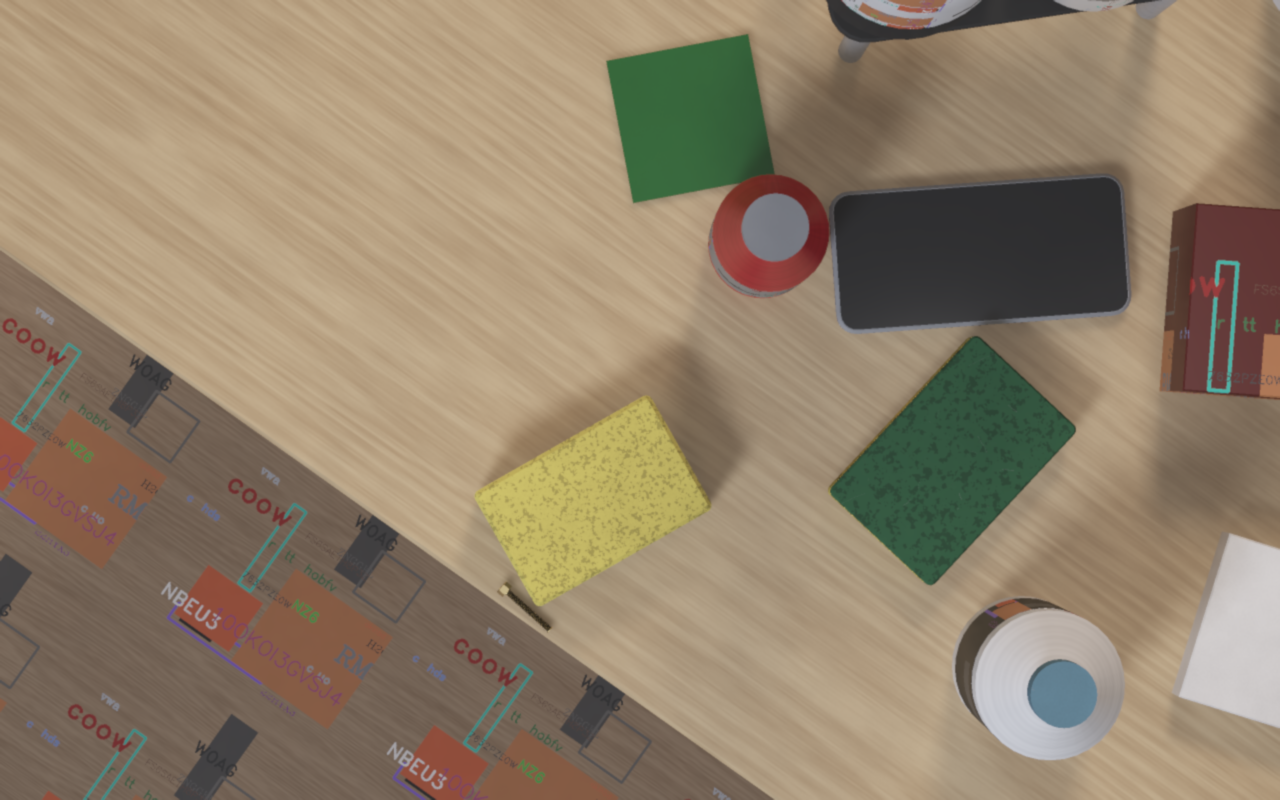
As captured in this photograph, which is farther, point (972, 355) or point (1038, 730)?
point (972, 355)

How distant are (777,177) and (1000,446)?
188mm

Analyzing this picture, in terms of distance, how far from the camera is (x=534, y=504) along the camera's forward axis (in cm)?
145.4

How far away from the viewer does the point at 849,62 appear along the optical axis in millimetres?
1491

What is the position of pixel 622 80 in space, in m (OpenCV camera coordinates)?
(-0.009, -0.159, 1.490)

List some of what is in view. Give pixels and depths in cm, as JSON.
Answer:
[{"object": "phone", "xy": [980, 253], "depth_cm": 148.4}, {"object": "bolt", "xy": [521, 604], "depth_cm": 148.8}]

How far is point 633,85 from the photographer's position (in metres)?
1.490

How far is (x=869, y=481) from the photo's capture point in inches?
57.81

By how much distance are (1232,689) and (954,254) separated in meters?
0.254

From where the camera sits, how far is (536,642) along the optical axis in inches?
87.35

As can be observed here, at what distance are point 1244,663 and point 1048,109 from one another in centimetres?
29.1

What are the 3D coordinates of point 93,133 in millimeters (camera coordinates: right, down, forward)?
(-273, -133, 1493)

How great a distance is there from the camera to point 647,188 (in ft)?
4.888

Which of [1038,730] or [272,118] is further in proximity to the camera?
[272,118]

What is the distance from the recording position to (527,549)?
145.4 centimetres

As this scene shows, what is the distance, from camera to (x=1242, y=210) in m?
1.427

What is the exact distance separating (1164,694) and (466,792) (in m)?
0.837
